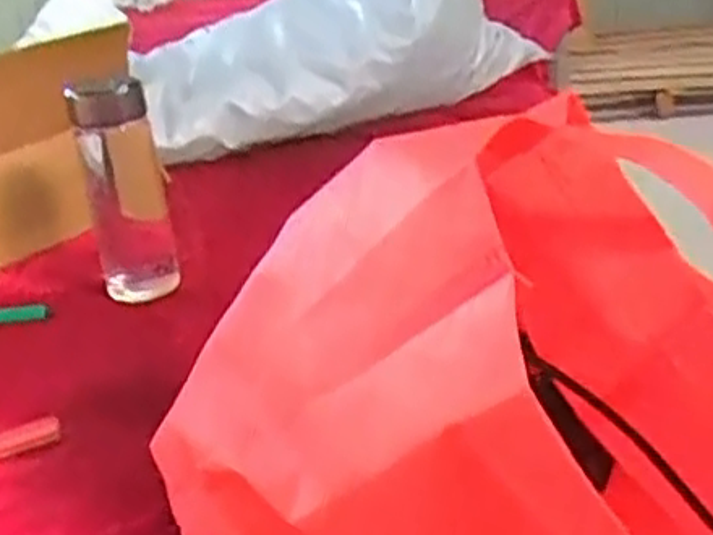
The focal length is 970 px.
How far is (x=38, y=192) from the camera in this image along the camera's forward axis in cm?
104.9

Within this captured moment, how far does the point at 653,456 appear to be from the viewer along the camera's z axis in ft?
1.477

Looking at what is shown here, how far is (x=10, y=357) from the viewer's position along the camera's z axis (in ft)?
2.960

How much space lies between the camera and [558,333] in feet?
1.534

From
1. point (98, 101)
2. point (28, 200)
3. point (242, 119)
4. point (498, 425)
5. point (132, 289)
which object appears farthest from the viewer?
point (242, 119)

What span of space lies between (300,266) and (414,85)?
0.957 meters

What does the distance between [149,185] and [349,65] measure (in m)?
0.514

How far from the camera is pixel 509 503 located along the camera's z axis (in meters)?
0.356

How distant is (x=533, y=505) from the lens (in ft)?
1.150

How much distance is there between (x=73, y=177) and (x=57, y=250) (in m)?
0.083

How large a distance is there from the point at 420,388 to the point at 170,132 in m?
1.042

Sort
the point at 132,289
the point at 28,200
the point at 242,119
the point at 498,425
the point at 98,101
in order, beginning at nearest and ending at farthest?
the point at 498,425 < the point at 98,101 < the point at 132,289 < the point at 28,200 < the point at 242,119

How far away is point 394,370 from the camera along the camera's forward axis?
38.5 centimetres

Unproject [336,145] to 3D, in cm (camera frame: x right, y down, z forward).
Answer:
(-2.9, -17.6, 140.3)

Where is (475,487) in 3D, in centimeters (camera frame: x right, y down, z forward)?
(4.4, 8.1, 35.8)

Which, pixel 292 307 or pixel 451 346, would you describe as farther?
pixel 292 307

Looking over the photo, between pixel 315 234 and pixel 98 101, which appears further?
pixel 98 101

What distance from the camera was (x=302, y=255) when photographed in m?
0.483

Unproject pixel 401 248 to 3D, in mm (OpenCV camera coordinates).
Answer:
(18, -8, 394)

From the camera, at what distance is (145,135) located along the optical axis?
888mm

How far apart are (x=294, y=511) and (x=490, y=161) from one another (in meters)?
0.184

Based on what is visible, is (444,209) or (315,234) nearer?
(444,209)

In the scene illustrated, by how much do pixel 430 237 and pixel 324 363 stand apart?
9.6cm
